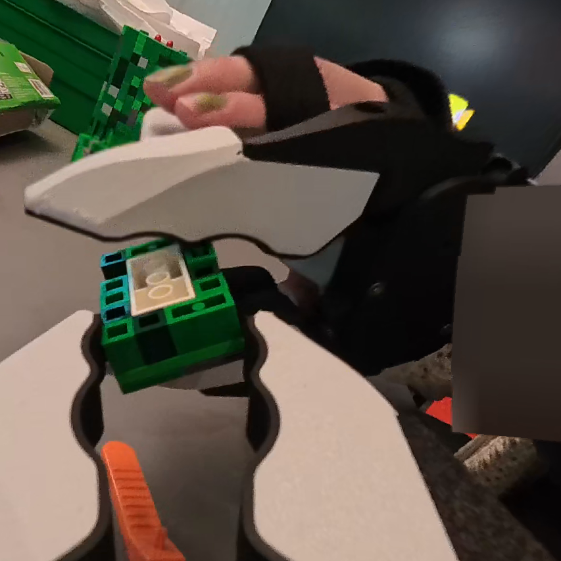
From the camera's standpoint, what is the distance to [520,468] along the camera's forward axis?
29.8 centimetres

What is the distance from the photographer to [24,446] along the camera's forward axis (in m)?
0.076

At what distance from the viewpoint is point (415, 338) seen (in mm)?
201

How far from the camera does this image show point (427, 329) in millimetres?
200

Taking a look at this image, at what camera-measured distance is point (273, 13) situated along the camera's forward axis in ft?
9.157
